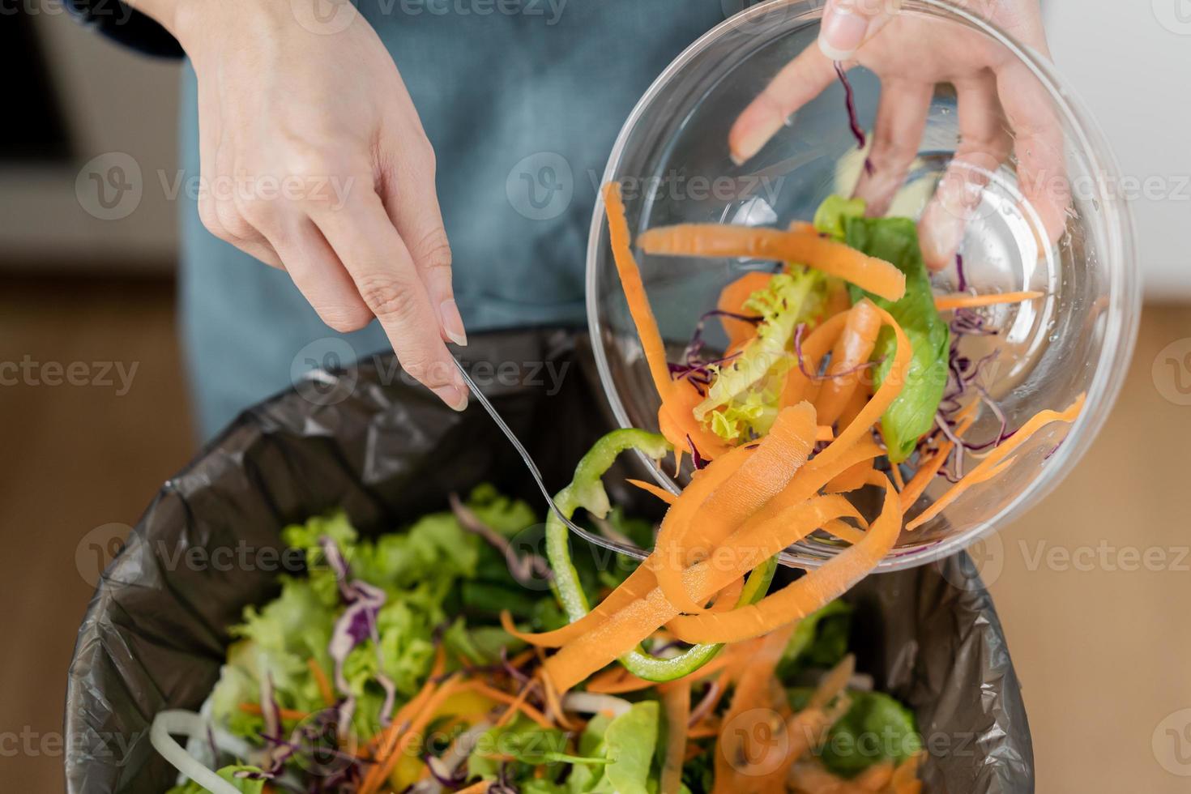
[INFO] sensor-to-green lettuce leaf located at x=911, y=322 distance: 46.0 centimeters
[INFO] est. length of the shredded carrot located at x=651, y=339: 9.4 centimeters
[INFO] spatial distance the shredded carrot located at x=651, y=339 to the orange carrot strip located at x=697, y=585: 8.7 centimeters
